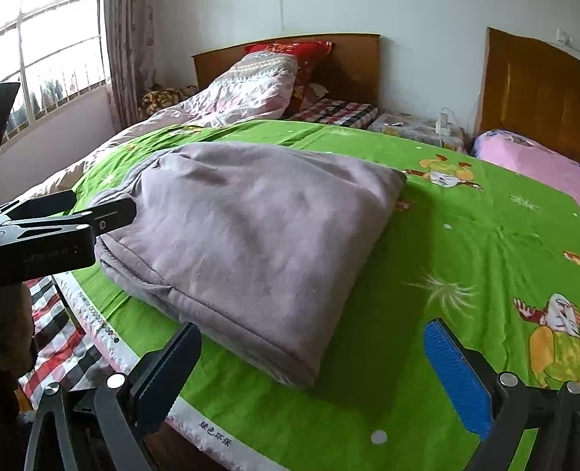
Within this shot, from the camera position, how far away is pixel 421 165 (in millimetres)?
412

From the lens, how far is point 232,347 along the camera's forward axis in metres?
0.160

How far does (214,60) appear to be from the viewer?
5.989 feet

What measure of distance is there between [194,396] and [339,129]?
22.63 inches

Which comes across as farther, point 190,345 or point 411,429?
point 411,429

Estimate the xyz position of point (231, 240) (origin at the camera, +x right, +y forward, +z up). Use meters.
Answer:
(-0.045, 0.205, -0.003)

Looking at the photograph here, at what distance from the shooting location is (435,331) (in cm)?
9.5

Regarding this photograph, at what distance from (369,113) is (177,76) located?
1963 mm

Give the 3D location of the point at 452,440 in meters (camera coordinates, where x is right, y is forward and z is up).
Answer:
(0.102, 0.111, -0.133)

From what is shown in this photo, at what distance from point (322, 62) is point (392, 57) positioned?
45.5 cm

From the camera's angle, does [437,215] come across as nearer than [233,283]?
No

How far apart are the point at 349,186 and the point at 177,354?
8.81 inches

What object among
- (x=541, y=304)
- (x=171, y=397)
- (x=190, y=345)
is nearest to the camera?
(x=171, y=397)

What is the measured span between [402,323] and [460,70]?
165.3 cm

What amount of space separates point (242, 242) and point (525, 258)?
12.36 inches

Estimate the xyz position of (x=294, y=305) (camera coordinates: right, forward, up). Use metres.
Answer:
(0.002, 0.164, -0.044)

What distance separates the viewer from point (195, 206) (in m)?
0.234

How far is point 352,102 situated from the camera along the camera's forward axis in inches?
62.02

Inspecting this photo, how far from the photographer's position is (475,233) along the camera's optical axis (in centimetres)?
26.6

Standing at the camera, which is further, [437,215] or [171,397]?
[437,215]

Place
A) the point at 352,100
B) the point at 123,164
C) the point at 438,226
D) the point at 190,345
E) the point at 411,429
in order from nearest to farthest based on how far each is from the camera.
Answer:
1. the point at 190,345
2. the point at 411,429
3. the point at 438,226
4. the point at 123,164
5. the point at 352,100

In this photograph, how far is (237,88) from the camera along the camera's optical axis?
137.7 centimetres

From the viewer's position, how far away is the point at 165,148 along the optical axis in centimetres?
56.9
